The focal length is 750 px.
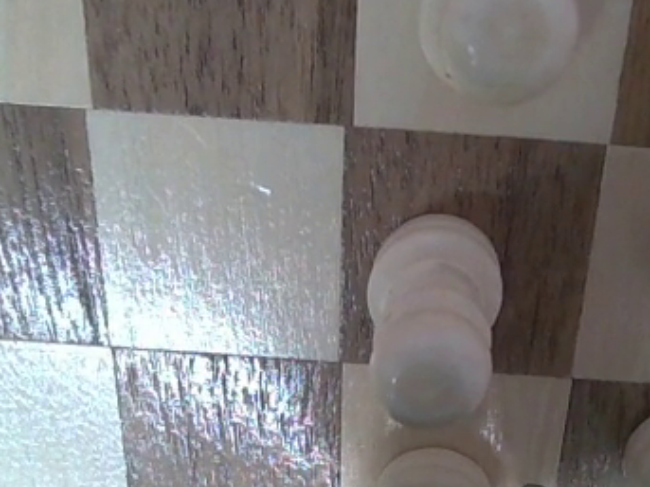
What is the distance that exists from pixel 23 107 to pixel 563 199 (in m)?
0.063

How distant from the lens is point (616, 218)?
84mm

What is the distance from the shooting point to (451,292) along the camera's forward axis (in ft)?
0.232

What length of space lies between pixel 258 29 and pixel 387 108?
1.6 centimetres

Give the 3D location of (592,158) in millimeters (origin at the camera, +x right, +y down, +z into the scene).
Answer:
(31, -10, 82)

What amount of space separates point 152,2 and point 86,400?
52 millimetres

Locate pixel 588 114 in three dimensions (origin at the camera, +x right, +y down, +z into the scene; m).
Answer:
(0.030, -0.015, 0.081)

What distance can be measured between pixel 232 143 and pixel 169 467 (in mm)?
47

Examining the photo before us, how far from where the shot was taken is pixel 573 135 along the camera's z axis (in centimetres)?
8.2

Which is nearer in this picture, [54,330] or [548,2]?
[548,2]

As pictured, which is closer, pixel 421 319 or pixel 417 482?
pixel 421 319

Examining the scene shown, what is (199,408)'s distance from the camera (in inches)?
4.00

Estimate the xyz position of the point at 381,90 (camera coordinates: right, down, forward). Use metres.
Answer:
(0.007, -0.017, 0.084)

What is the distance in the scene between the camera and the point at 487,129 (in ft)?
0.274

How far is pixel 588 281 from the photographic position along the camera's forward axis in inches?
3.44

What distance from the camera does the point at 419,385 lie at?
6.6 centimetres

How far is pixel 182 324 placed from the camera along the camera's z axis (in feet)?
0.320

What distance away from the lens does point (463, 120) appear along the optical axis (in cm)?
8.4
